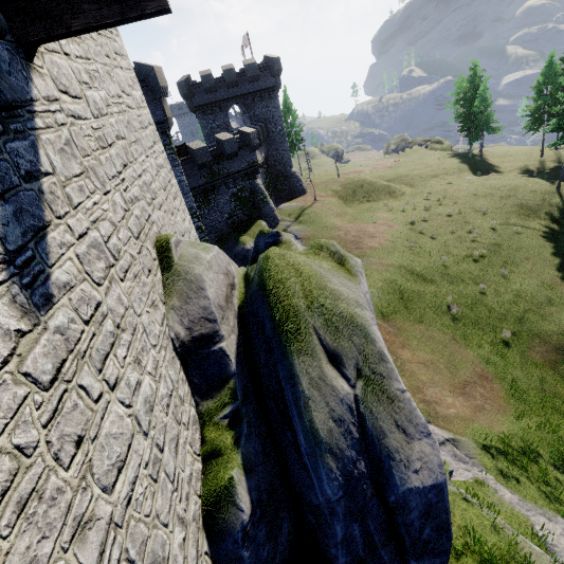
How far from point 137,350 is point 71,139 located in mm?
2988

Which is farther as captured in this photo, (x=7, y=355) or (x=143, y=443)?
(x=143, y=443)

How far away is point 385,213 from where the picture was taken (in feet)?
119

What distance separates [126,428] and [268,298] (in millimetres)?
3577

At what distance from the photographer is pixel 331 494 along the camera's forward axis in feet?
18.8

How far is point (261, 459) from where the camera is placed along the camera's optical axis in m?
6.42

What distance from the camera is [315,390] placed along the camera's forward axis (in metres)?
6.13

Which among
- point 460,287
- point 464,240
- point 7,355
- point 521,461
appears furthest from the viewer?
point 464,240

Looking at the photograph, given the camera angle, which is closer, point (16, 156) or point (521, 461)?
point (16, 156)

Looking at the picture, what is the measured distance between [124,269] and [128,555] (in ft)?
11.4

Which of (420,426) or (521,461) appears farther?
(521,461)

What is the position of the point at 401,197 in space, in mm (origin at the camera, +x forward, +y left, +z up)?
(41427, -14763, 10398)

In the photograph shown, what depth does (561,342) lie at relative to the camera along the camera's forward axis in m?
21.3

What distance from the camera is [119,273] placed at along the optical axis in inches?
192

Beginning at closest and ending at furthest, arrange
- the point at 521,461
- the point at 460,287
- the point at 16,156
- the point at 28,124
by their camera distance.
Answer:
the point at 16,156
the point at 28,124
the point at 521,461
the point at 460,287

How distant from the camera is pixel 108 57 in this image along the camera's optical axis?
7.49 m

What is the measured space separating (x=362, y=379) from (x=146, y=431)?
413 centimetres

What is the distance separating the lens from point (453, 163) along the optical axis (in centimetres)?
4806

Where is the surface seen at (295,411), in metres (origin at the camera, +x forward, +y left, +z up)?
(5.97, -0.25, -2.29)

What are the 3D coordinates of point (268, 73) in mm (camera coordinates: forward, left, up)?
(38844, 1522, 23735)

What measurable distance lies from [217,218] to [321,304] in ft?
95.8

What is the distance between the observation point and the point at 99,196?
16.4 ft

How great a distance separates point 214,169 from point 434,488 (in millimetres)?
31130
